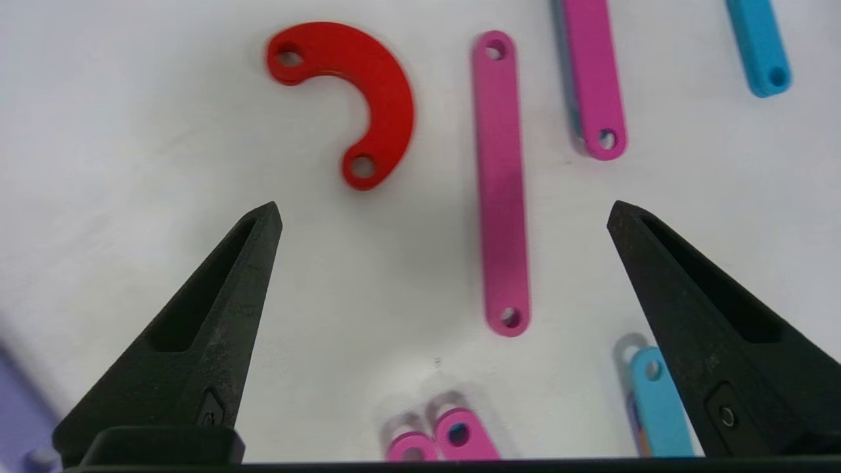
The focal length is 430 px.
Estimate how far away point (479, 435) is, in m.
0.168
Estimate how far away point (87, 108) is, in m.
0.154
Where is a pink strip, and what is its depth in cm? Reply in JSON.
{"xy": [506, 309], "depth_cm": 18.2}
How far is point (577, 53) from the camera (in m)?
0.180
